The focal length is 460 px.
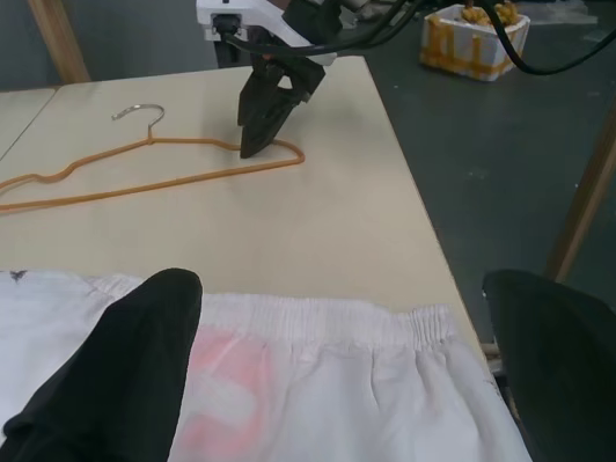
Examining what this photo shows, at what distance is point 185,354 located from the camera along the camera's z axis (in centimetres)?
8.8

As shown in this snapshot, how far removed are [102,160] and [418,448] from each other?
1.238ft

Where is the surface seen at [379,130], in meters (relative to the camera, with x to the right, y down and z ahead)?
(0.067, -0.095, 0.436)

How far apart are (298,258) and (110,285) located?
0.396 ft

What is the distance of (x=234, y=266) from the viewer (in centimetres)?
30.3

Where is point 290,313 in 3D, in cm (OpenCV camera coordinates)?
(-1.0, 4.7, 25.9)

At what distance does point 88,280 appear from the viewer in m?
0.28

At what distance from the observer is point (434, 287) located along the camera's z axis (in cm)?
27.6

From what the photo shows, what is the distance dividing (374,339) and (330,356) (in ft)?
0.08

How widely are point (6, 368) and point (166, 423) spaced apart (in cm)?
22.1

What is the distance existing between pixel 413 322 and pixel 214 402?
0.369 ft

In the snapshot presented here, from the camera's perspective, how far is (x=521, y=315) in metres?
0.09

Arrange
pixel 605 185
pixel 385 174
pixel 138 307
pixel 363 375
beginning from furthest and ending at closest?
pixel 605 185
pixel 385 174
pixel 363 375
pixel 138 307

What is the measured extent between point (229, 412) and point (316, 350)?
2.14 inches

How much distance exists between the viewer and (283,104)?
1.336ft

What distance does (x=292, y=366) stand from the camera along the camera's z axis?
0.759 ft

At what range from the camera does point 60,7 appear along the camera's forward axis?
23.03 inches

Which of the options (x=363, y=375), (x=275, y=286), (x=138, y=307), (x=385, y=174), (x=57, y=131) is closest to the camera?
(x=138, y=307)

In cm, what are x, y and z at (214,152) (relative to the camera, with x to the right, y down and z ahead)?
(-8.6, -7.3, 42.6)

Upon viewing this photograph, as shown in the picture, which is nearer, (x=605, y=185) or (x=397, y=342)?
(x=397, y=342)

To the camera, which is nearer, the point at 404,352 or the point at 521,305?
the point at 521,305

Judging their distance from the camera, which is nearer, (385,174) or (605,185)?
(385,174)

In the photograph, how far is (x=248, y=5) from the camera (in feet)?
1.21
